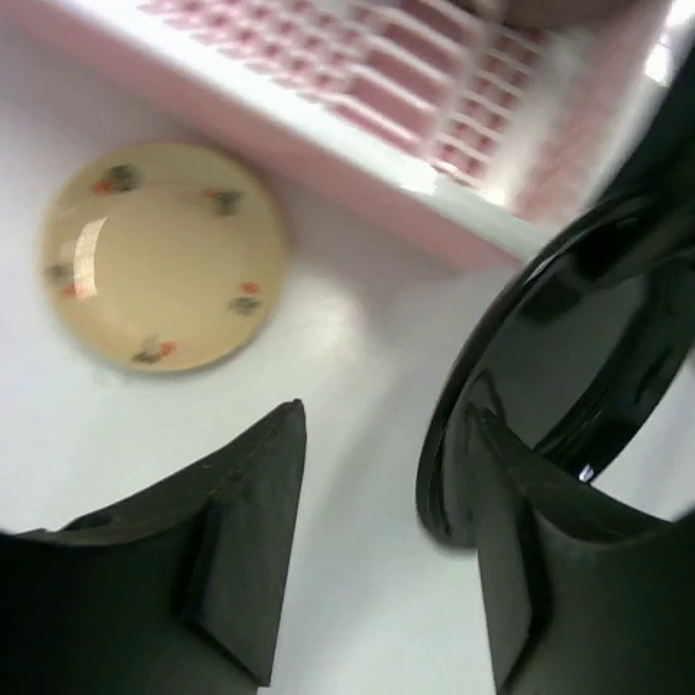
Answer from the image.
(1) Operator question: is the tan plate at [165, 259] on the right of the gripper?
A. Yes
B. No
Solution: B
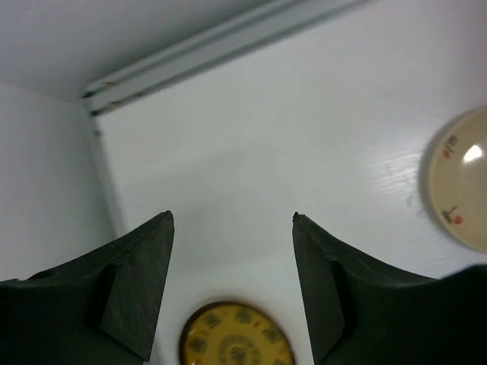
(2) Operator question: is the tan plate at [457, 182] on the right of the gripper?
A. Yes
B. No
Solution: A
